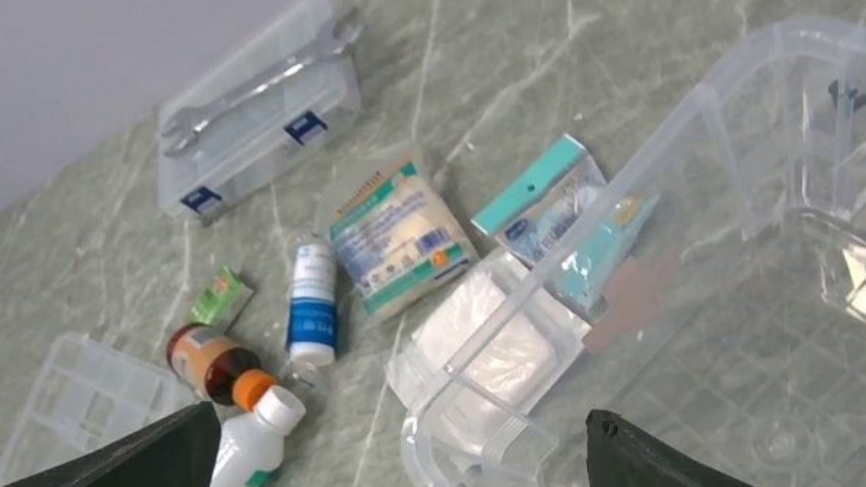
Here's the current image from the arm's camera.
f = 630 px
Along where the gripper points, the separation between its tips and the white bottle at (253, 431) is 137 millimeters.
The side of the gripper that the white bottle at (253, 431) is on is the left.
